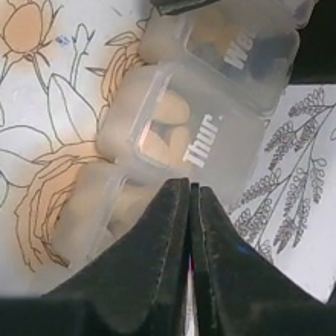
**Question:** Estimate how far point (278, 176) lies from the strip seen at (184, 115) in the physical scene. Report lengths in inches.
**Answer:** 2.5

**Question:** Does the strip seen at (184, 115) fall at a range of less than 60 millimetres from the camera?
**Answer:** no

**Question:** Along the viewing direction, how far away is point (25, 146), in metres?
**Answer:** 0.154

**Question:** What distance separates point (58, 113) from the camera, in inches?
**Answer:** 6.2

